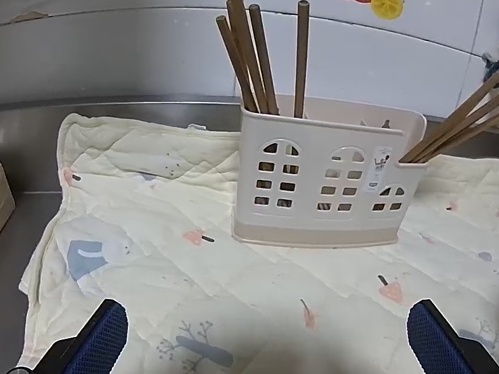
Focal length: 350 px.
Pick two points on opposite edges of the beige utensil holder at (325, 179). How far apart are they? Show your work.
Actual size ≈ 15.4 cm
Edge pixels: (325, 246), (338, 101)
Size in pixels = √((338 - 325)² + (246 - 101)²) = 146 px
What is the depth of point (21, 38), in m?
0.31
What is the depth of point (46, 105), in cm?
34.7
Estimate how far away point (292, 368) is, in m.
0.25
